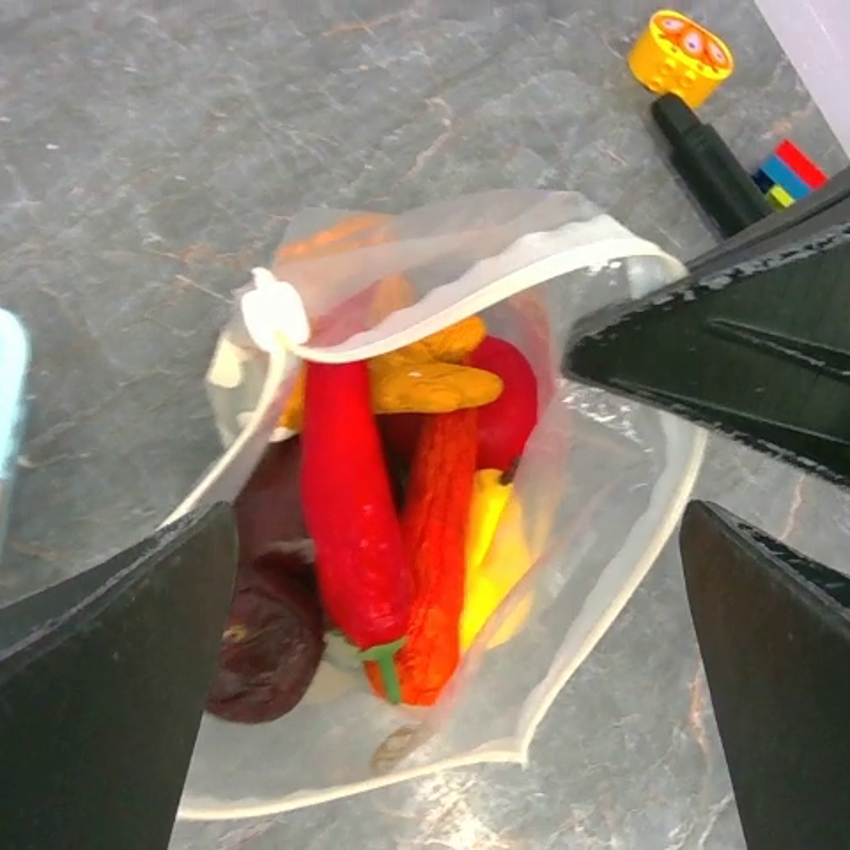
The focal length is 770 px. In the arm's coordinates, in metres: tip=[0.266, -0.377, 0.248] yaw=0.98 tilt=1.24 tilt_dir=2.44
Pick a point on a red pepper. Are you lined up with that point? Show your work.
Red pepper: at (344, 477)
Spot straight below the gripper: (357, 593)
Gap right in the image ≈ -0.006 m
Gap up in the image ≈ 0.038 m
Image right, in the arm's axes = (cos(yaw), sin(yaw)) = (cos(0.98), sin(0.98)) = (0.557, 0.830)
Image up, in the arm's axes = (-sin(yaw), cos(yaw)) = (-0.830, 0.557)
Move = gap right · image right + gap up · image up = -0.006 · (0.557, 0.830) + 0.038 · (-0.830, 0.557) = (-0.035, 0.016) m
Target = tip + move = (0.266, -0.377) + (-0.035, 0.016) = (0.231, -0.361) m
Distance to move = √((-0.035)² + 0.016²) = 0.038 m
Lined up (within 0.02 m)? 0.038 ≥ 0.02, so no
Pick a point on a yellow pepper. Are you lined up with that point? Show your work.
Yellow pepper: at (496, 544)
Spot straight below the gripper: (357, 593)
Gap right in the image ≈ 0.061 m
Gap up in the image ≈ 0.024 m
Image right, in the arm's axes = (cos(yaw), sin(yaw)) = (cos(0.98), sin(0.98)) = (0.557, 0.830)
Image up, in the arm's axes = (-sin(yaw), cos(yaw)) = (-0.830, 0.557)
Move = gap right · image right + gap up · image up = 0.061 · (0.557, 0.830) + 0.024 · (-0.830, 0.557) = (0.014, 0.064) m
Target = tip + move = (0.266, -0.377) + (0.014, 0.064) = (0.280, -0.313) m
Distance to move = √(0.014² + 0.064²) = 0.066 m
Lined up (within 0.02 m)? 0.066 ≥ 0.02, so no
